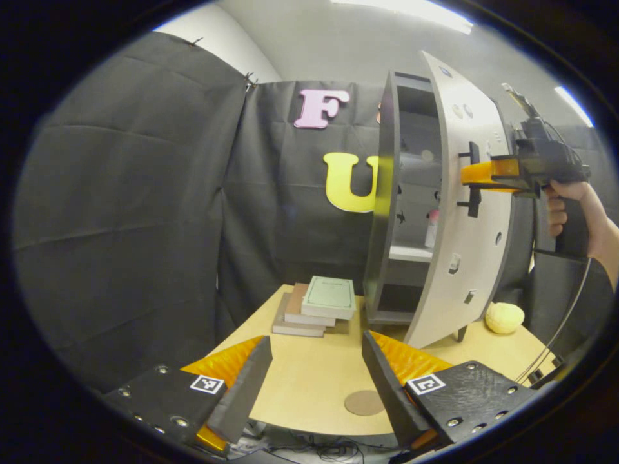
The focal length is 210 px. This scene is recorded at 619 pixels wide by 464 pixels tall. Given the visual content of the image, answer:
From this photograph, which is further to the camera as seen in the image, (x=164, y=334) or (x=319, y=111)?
(x=319, y=111)

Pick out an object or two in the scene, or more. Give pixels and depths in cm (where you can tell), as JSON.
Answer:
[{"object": "table", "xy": [318, 380], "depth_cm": 38.7}, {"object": "door handle", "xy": [474, 203]}]

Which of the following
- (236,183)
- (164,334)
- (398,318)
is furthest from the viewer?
(236,183)

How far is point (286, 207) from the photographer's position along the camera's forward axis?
991mm

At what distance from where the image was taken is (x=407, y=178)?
0.739 meters

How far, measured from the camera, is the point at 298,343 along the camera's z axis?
0.544 m

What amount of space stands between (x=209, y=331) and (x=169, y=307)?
0.323 m

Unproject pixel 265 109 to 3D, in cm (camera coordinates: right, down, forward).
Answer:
(-25.5, -80.2, 97.2)

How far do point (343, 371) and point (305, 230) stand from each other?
0.714 m

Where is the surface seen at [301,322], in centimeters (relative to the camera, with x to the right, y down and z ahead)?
(-2.8, 33.3, 60.9)

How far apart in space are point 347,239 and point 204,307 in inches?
31.87

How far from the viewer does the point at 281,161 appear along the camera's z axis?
0.981m

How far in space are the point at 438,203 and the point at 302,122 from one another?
2.698ft

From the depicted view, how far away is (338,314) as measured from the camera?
0.598 meters

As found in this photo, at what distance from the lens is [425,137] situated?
698 mm

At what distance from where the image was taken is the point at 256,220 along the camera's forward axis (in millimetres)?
1011

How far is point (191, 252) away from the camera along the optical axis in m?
0.815

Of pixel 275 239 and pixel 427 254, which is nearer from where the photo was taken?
pixel 427 254
